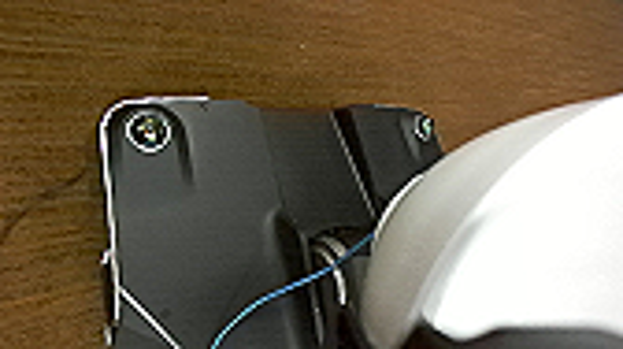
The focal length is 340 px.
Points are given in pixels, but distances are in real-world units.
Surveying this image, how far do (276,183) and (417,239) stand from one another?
37.5 centimetres

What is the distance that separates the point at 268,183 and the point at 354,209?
7.02 inches

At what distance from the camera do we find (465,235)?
0.140m

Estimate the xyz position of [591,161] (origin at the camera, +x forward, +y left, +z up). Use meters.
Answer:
(0.146, -0.122, 0.006)

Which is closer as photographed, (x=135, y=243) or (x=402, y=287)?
(x=402, y=287)

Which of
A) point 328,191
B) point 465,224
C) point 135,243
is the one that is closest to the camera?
point 465,224

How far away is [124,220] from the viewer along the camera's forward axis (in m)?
0.404

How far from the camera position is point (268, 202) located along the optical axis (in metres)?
0.494

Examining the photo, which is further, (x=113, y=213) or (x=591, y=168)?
(x=113, y=213)

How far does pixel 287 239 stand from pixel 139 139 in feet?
0.778

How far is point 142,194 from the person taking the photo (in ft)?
1.390

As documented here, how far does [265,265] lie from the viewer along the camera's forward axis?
45.4 centimetres

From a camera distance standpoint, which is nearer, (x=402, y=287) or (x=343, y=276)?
(x=402, y=287)

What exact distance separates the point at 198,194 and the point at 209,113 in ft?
0.433

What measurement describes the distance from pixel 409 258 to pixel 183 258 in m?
0.341

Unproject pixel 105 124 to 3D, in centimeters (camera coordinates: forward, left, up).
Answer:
(43.5, 26.6, 6.5)

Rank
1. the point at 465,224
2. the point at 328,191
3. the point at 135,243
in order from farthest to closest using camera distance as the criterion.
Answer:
the point at 328,191, the point at 135,243, the point at 465,224

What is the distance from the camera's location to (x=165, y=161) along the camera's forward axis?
1.479 feet

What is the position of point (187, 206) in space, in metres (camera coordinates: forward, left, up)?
(0.443, 0.164, -0.042)

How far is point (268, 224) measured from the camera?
478mm

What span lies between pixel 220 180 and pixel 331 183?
0.213 m

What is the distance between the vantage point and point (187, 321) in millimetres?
394

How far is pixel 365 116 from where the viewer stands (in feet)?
2.195
